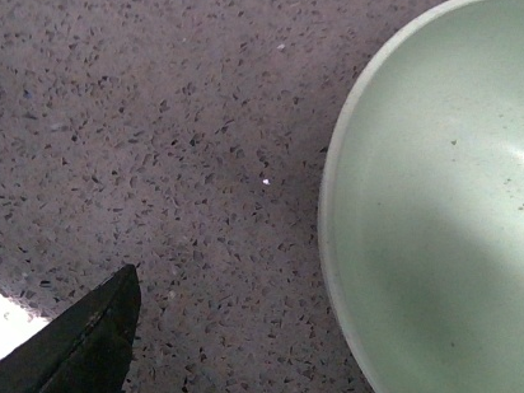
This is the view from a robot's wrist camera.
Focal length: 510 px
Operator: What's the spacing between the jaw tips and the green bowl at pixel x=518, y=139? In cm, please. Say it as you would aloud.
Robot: eleven centimetres
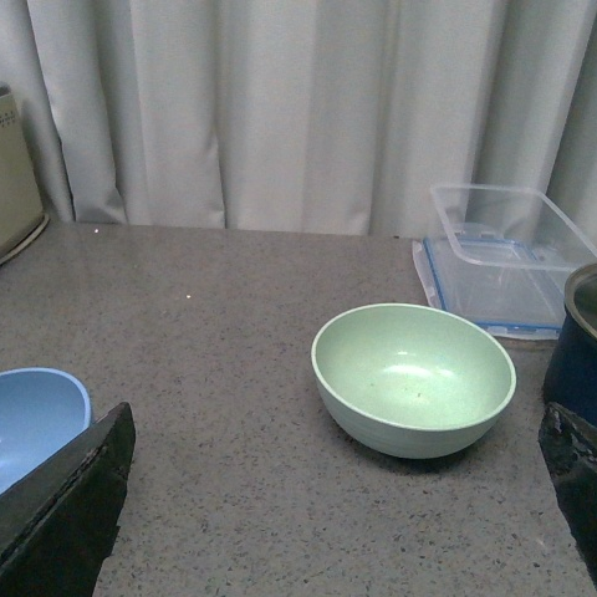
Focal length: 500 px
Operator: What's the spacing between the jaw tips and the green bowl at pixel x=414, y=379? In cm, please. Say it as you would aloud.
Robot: thirty-one centimetres
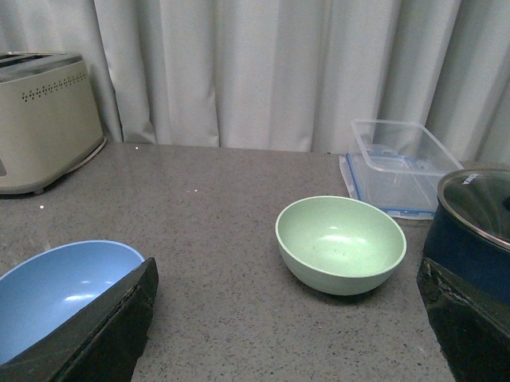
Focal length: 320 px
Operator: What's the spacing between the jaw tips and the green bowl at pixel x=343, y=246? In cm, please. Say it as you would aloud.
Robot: thirty-one centimetres
